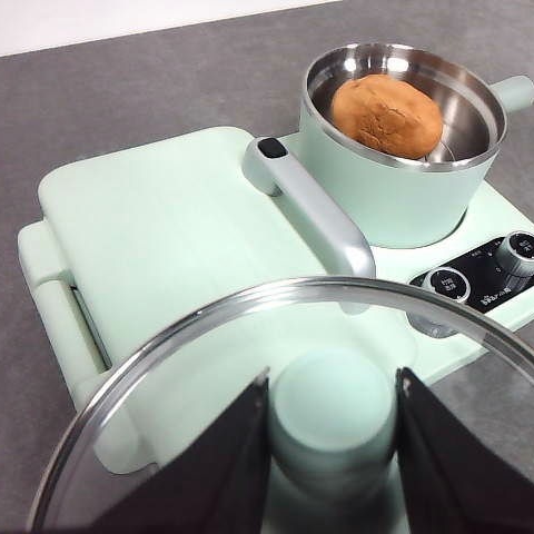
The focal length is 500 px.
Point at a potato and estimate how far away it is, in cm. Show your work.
Position in the image: (386, 115)
Edge pixels: (335, 93), (442, 136)
Apparent size = sqrt((442 - 335)^2 + (136 - 93)^2) = 115 px
Real size ≈ 8.8 cm
Depth = focal length * real size / apparent size = 500 * 8.8 / 115 = 38.3 cm
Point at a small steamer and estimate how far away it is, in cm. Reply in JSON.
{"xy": [397, 189], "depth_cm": 35.0}
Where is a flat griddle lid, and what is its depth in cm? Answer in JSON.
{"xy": [148, 217], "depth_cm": 34.1}
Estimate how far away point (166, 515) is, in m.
0.069
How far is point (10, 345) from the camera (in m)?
0.363
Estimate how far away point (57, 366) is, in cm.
35.8
